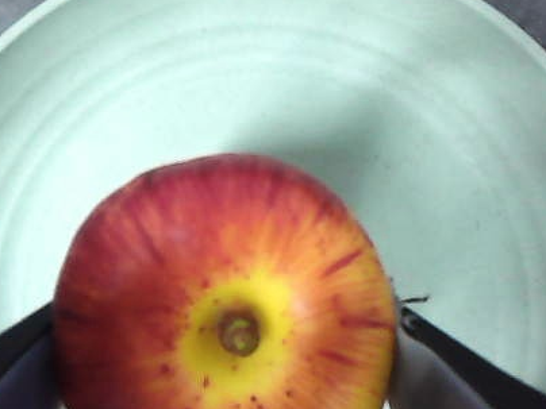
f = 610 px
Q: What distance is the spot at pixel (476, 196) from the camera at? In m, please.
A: 0.178
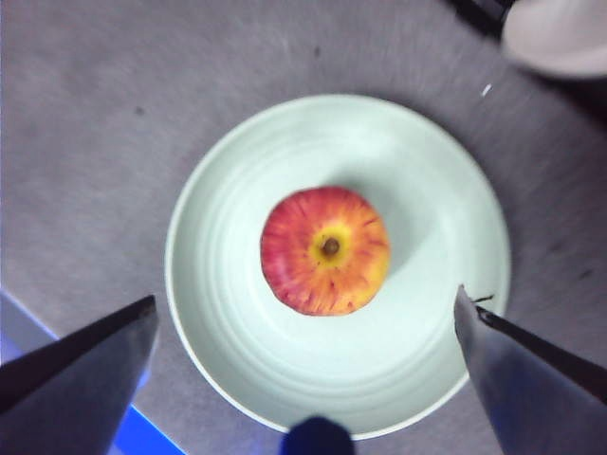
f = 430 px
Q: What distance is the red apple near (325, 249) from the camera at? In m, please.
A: 0.207
